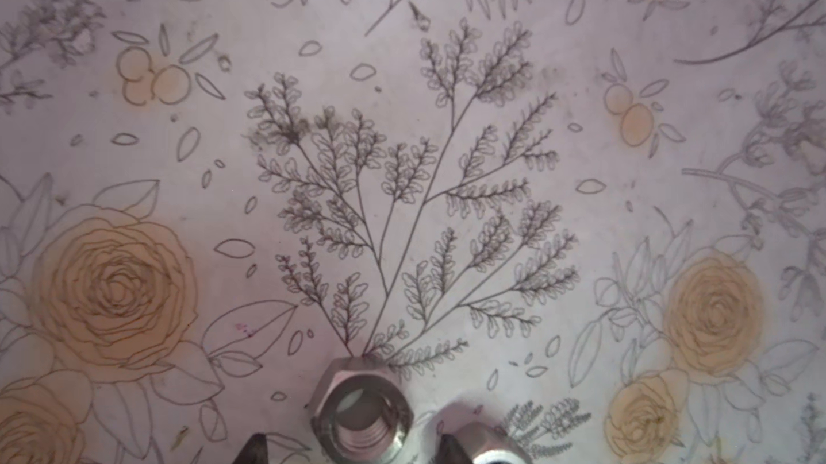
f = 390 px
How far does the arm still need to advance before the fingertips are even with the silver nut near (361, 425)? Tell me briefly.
Around 8 millimeters to go.

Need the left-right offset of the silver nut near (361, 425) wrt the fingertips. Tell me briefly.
Maybe 1 millimeter to the right.

